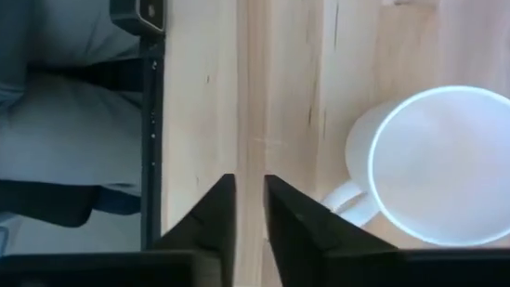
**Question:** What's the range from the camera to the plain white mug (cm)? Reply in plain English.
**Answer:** Roughly 24.0 cm from the viewpoint.

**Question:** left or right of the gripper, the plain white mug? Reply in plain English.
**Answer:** Hmm, right.

